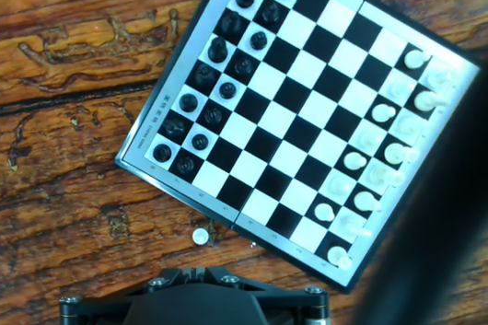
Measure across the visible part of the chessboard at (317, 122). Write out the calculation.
Real span ≈ 21.4 cm
Edges: (180, 45), (414, 177)
Span in the image = √((414 − 180)² + (177 − 45)²) = 269 px
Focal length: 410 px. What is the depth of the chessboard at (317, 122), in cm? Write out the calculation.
Distance = focal length × real span ÷ span in the image = 410 × 21.4 ÷ 269 = 32.6 cm
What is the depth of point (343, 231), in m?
0.34
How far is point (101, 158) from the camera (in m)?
0.35
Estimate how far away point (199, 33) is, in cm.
32.8
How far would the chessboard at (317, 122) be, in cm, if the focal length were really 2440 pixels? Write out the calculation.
Distance = focal length × real span ÷ span in the image = 2440 × 21.4 ÷ 269 = 194.1 cm
